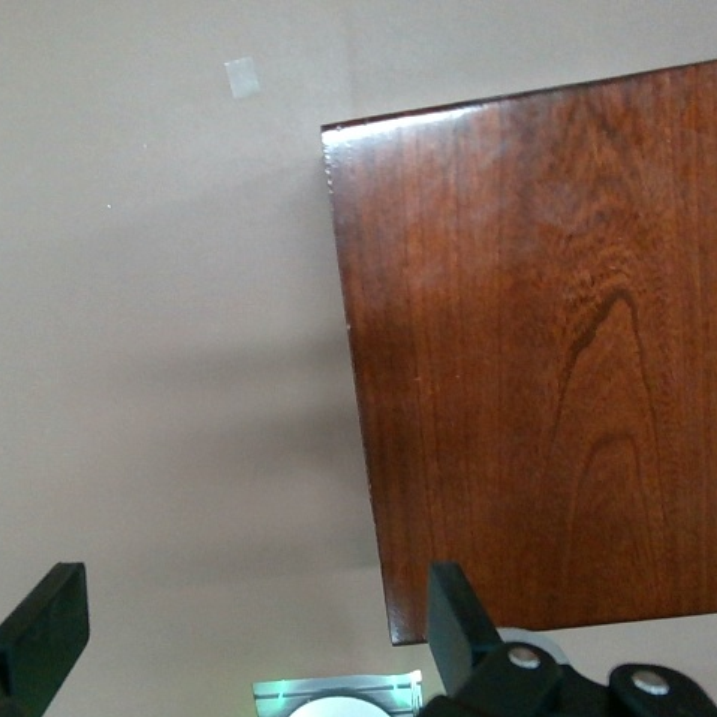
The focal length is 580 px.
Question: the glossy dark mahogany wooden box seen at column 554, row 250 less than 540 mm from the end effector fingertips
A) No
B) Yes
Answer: B

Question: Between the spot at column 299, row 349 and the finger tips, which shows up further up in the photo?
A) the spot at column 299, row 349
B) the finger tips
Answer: A

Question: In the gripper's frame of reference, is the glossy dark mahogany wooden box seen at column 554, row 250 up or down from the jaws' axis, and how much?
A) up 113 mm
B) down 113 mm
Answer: A

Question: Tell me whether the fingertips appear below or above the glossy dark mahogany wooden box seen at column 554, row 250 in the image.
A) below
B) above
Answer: A

